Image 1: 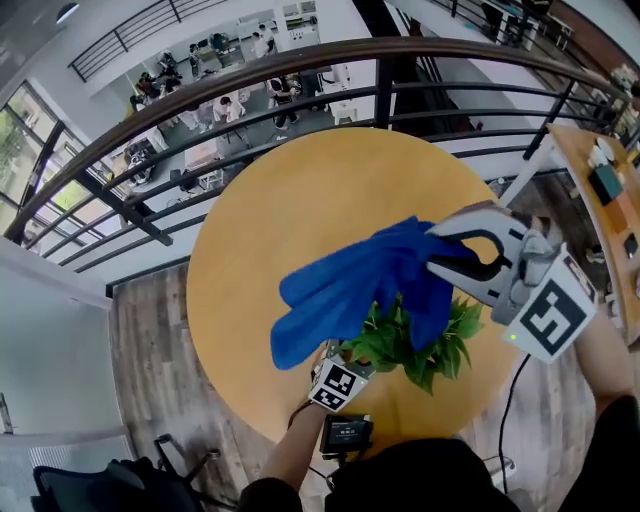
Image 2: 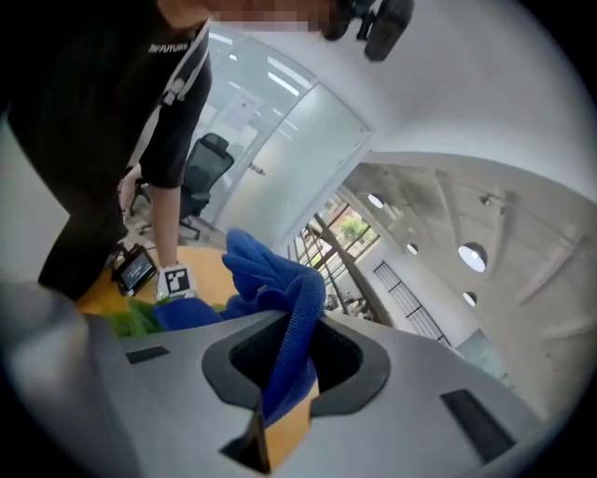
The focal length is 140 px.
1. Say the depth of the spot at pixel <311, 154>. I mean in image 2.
1.6 meters
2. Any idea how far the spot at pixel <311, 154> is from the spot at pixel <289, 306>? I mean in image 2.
1.8 meters
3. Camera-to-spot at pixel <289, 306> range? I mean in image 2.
0.1 meters
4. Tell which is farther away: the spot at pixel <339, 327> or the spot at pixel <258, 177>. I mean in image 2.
The spot at pixel <258, 177>
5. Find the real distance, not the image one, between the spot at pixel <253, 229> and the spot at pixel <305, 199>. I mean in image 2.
0.8 meters
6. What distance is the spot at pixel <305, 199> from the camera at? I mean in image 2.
1.8 meters
